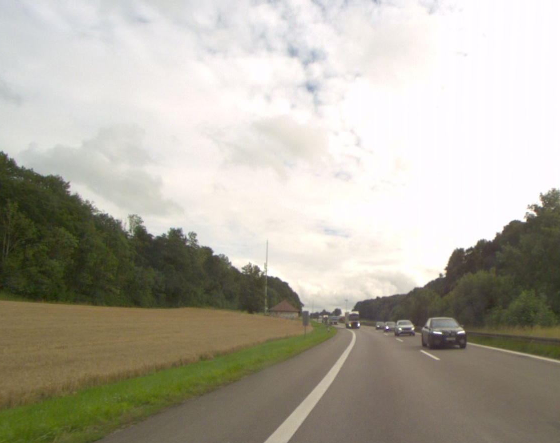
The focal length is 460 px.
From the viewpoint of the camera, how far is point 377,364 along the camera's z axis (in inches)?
628

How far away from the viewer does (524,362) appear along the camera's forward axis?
569 inches

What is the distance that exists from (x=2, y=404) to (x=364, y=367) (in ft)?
34.8

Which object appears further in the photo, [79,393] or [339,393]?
[79,393]

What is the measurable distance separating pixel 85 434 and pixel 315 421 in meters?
3.46

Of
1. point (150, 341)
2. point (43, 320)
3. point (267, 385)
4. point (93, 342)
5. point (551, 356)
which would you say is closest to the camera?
point (267, 385)

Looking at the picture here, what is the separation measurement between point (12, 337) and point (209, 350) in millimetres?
10648

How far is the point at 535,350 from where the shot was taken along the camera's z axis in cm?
1699

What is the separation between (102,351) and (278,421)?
21.7 metres

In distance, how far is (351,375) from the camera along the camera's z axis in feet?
44.2

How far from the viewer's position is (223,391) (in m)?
11.6

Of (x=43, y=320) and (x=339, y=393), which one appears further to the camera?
(x=43, y=320)

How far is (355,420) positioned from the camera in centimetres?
714

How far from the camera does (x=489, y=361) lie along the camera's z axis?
50.4 ft

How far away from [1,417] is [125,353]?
46.0 feet

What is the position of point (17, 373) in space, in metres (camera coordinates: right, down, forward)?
(-9.04, 5.57, 17.82)

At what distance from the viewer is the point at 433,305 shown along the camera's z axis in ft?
204

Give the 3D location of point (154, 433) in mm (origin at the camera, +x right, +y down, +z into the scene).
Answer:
(-1946, 3355, 7259)

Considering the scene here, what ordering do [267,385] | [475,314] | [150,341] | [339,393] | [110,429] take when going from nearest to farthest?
[110,429] → [339,393] → [267,385] → [150,341] → [475,314]

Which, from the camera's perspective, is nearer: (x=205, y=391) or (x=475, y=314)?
(x=205, y=391)

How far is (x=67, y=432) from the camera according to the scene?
689 centimetres

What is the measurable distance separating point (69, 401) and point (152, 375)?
18.8ft

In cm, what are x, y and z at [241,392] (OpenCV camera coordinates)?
(-91, 421, 1115)
